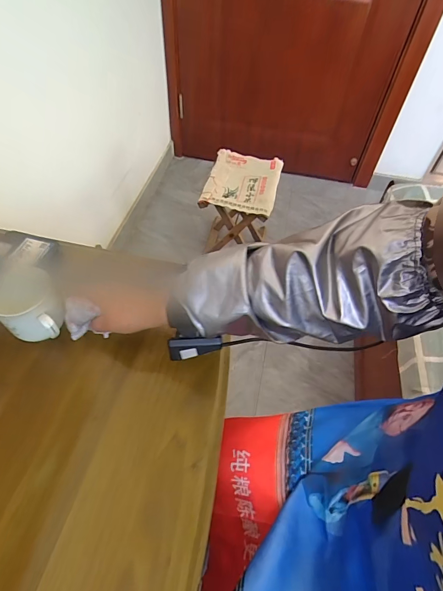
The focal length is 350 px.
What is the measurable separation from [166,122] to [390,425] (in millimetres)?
1580

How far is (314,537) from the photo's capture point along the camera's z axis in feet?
1.361

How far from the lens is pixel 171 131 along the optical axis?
1679 mm

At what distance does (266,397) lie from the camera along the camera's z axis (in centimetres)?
105.1

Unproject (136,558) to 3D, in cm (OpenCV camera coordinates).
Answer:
(-8.8, 27.2, 36.0)

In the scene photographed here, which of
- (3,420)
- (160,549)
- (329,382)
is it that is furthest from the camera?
(329,382)

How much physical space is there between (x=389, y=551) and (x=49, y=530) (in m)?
0.336

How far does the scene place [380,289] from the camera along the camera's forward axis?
293 mm

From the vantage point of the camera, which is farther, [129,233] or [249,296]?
[129,233]

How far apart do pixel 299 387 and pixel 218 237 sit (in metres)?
0.704

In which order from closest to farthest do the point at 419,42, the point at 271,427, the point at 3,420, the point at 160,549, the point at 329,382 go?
1. the point at 160,549
2. the point at 3,420
3. the point at 271,427
4. the point at 329,382
5. the point at 419,42

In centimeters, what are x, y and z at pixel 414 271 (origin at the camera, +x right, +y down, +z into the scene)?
(15.4, -1.9, 27.6)

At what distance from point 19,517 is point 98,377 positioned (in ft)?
0.557

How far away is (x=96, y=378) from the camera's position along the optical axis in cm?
47.4

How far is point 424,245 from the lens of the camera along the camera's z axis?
26.9 cm

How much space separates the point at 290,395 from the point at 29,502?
79.9cm

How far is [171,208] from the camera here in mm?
1571

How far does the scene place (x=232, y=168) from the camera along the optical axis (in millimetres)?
1259

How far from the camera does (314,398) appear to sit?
3.459ft

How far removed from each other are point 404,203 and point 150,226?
125.4cm

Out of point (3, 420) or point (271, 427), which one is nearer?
point (3, 420)

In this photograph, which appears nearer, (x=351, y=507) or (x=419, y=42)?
(x=351, y=507)

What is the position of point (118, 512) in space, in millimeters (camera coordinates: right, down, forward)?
(-113, 237, 381)
